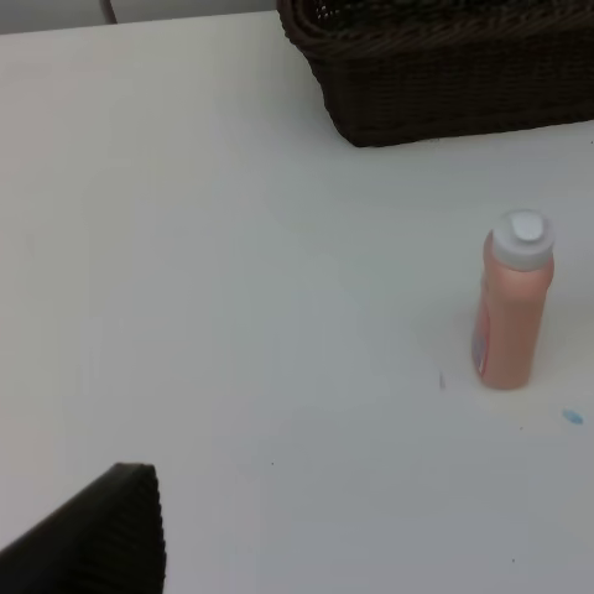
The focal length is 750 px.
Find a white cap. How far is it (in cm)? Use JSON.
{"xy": [522, 241], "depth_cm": 34.2}
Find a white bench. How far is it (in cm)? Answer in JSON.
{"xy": [161, 248], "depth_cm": 50.6}
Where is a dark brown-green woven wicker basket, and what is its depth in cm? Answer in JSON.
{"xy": [494, 87], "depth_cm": 52.9}
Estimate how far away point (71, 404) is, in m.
0.43
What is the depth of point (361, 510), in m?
0.38
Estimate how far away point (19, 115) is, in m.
0.61
